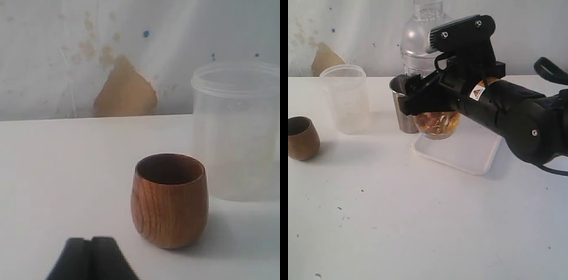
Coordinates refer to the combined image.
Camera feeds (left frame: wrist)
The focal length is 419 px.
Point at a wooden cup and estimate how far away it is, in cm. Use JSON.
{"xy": [170, 200], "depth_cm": 38.2}
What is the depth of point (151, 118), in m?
0.74
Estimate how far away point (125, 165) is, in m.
0.58
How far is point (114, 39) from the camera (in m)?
0.71
